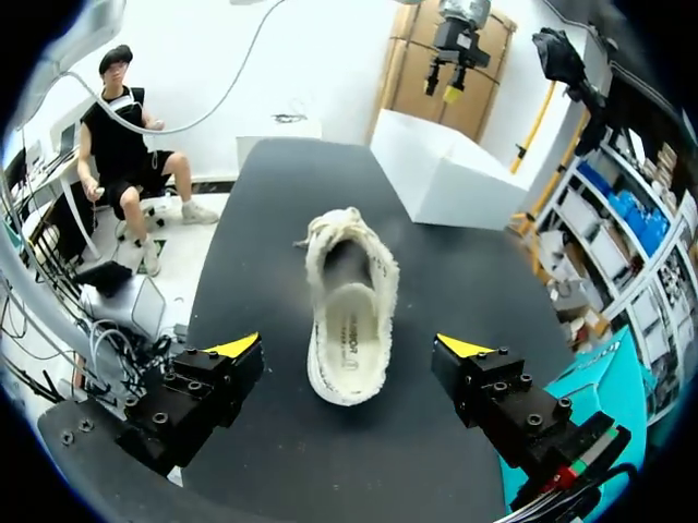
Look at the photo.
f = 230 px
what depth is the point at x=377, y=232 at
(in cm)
approximately 40.5 cm
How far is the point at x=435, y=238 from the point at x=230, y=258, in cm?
approximately 36.5 cm
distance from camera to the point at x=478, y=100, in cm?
approximately 110.7 cm
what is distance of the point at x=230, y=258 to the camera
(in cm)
approximately 30.3 cm
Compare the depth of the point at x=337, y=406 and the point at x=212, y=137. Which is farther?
the point at x=212, y=137
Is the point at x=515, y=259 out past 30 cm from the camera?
yes
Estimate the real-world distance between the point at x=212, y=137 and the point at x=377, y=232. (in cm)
approximately 150.6 cm
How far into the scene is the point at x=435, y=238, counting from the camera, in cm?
approximately 43.1 cm
